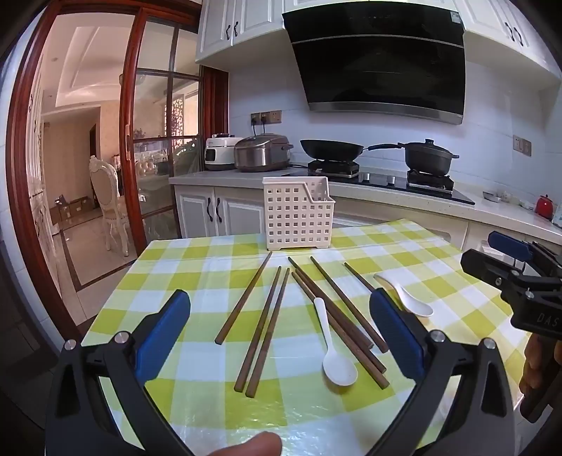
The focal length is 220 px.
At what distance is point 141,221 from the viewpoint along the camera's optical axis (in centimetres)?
118.2

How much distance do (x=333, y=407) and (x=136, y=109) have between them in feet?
5.19

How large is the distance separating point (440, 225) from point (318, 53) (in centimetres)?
99.8

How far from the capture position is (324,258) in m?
0.43

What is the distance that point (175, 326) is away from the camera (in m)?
0.09

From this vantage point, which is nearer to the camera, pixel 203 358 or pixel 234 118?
pixel 203 358

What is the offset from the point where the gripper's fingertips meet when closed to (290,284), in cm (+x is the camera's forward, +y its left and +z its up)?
(22.1, -1.7, -5.4)

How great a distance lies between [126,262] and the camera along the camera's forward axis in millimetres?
1779

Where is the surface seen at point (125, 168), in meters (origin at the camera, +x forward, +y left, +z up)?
(1.013, 0.926, 0.371)

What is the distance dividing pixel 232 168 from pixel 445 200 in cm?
120.8

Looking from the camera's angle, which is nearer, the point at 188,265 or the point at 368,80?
the point at 188,265

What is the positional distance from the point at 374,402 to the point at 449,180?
882mm

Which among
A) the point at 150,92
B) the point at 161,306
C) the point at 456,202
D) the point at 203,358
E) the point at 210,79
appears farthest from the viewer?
the point at 210,79

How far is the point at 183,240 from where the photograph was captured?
1.701 ft

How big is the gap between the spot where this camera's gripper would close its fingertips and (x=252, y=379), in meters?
0.13

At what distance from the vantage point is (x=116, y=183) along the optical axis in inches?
65.17

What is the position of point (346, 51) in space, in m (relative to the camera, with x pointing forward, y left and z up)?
(0.762, -0.331, 0.897)

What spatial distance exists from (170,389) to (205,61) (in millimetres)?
1697

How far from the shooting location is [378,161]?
1132mm

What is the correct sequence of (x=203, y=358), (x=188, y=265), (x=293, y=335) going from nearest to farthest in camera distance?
(x=203, y=358), (x=293, y=335), (x=188, y=265)

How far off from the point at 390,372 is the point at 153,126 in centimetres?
161.0

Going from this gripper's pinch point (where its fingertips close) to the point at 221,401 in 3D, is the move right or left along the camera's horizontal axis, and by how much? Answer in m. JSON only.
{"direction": "left", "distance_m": 0.057}

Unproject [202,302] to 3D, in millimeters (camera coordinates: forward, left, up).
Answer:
(304, 118, -109)

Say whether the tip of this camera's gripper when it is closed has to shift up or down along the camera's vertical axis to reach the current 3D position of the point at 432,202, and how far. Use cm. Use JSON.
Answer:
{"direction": "up", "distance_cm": 12.6}

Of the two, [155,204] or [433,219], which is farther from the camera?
[155,204]

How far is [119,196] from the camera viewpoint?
1.73m

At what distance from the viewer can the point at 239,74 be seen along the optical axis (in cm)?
136.4
